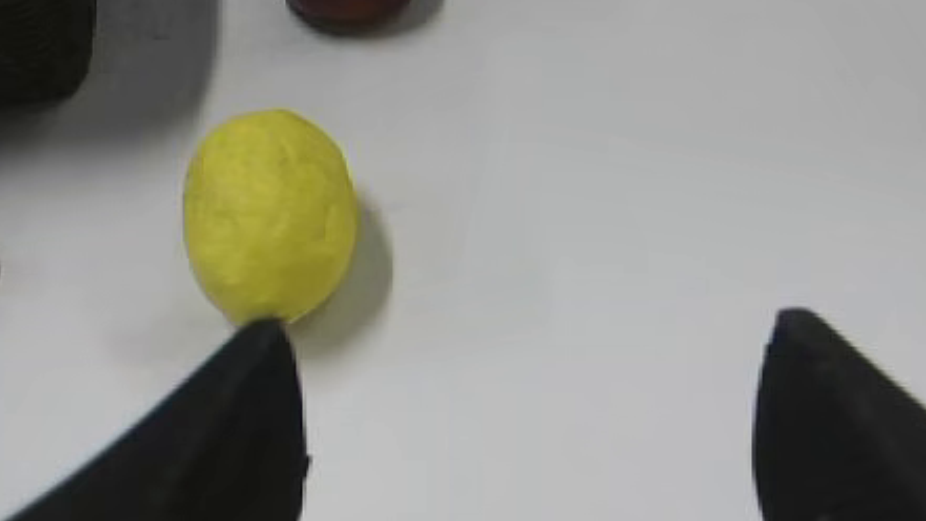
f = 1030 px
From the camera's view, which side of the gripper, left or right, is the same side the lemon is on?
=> left
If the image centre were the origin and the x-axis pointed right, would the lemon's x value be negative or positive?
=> negative
